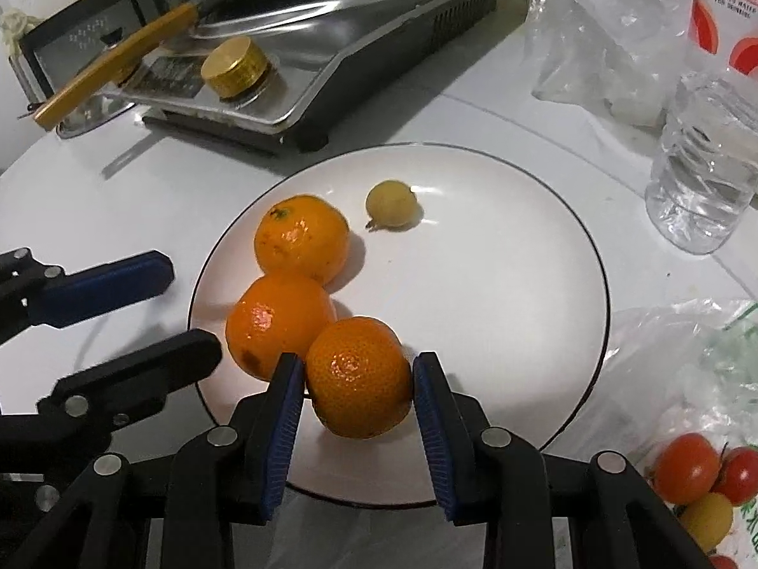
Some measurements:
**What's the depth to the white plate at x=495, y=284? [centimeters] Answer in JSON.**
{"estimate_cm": 17.1}

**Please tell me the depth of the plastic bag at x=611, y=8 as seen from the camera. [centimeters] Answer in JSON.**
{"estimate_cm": 16.4}

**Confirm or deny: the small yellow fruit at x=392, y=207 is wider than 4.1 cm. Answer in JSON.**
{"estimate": false}

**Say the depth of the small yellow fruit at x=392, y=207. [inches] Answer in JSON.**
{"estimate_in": 7.4}

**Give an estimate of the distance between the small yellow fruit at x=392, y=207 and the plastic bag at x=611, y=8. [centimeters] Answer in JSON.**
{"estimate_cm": 18.9}

